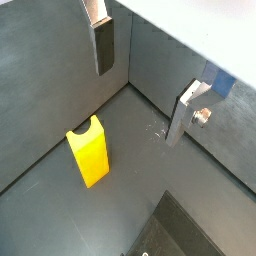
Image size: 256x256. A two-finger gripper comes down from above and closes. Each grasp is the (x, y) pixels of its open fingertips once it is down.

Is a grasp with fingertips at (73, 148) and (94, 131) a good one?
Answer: No

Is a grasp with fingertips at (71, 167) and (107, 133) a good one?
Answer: Yes

